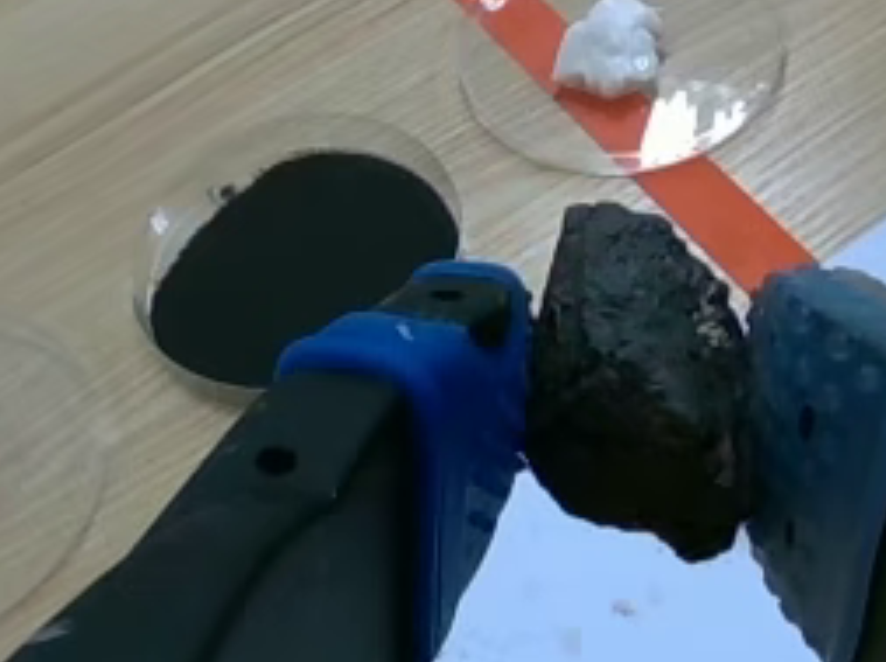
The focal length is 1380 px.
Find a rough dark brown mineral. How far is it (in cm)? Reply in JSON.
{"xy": [635, 341], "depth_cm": 13.7}
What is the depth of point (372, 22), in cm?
41.6
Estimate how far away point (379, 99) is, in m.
0.398
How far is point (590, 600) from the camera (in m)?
0.304
